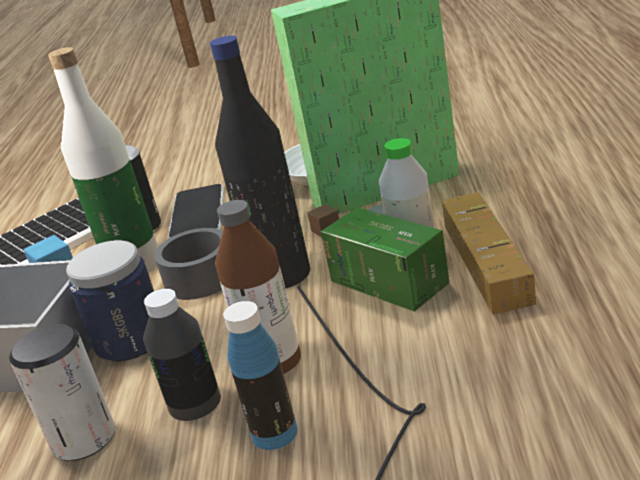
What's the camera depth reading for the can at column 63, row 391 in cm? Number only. 78.8
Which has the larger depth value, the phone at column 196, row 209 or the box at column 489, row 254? phone
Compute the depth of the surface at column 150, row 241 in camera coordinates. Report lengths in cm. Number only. 112.5
